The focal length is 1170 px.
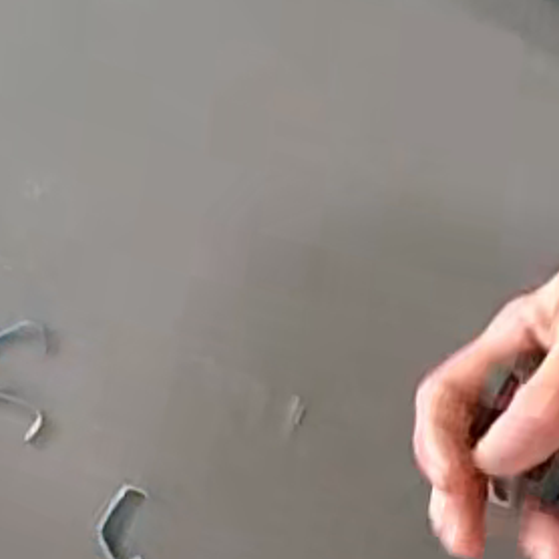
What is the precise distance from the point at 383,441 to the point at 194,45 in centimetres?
20.3

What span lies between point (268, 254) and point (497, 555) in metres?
0.162

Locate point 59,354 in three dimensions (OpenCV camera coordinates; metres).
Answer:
(-0.088, 0.031, 0.476)

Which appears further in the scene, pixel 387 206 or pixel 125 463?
pixel 387 206

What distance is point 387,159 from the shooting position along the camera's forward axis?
1.721 ft

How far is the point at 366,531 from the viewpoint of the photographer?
0.439 metres

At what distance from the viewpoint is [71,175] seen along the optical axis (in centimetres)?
51.6

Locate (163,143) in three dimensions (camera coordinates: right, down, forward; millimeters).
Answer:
(-51, -60, 526)

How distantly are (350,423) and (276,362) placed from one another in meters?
0.041

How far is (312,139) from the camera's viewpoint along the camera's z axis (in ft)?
1.721

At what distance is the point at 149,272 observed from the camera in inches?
19.66

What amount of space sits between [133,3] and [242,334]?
166 mm

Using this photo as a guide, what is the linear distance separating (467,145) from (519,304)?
0.538 feet

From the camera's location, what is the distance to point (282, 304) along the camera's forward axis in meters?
0.496

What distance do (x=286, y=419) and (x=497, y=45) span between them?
7.98 inches

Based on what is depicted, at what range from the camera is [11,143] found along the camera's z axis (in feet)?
1.715

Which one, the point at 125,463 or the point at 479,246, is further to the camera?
the point at 479,246

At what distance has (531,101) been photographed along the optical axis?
53.0 cm

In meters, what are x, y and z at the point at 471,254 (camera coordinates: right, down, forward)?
(0.084, -0.011, 0.507)

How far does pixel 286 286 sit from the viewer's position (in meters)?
0.500
